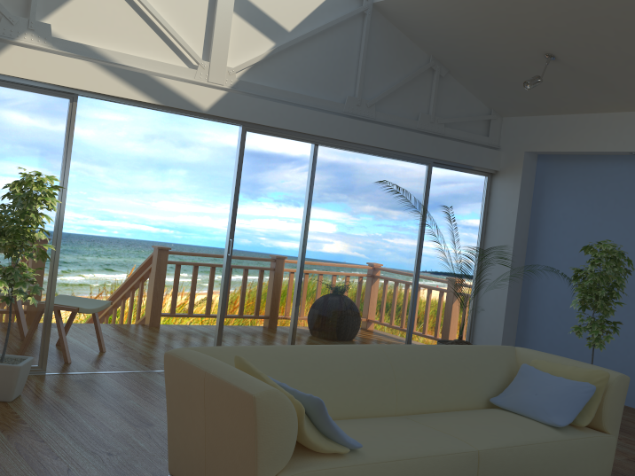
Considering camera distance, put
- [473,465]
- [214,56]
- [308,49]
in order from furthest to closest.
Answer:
[308,49] → [214,56] → [473,465]

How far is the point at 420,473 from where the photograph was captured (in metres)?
3.43

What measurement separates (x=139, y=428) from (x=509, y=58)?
4348 mm

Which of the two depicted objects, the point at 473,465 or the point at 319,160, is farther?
the point at 319,160

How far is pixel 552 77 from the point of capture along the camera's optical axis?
6.72 m

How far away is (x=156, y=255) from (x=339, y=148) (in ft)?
8.04

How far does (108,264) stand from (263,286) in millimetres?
6547

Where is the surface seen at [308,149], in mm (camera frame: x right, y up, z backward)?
(-77, 753, -6684)

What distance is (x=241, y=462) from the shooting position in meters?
3.11

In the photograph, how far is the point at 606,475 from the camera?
13.8 ft

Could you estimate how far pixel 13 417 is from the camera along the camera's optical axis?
4.57 m

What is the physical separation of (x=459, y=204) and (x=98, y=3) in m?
3.89

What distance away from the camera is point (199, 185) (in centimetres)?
1284

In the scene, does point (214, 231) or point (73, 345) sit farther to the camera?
point (214, 231)

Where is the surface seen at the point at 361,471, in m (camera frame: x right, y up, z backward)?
(0.18, -0.96, -3.25)

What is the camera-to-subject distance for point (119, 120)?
1238cm

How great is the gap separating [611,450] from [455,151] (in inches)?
153

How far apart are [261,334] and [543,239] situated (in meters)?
2.98

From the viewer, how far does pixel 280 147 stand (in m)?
6.54

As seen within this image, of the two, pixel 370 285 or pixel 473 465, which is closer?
pixel 473 465

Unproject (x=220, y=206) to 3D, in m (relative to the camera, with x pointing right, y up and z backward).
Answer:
(-1.57, 0.51, -12.94)

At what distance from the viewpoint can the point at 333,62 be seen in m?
6.78

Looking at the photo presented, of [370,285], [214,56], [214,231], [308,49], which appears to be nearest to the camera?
[214,56]
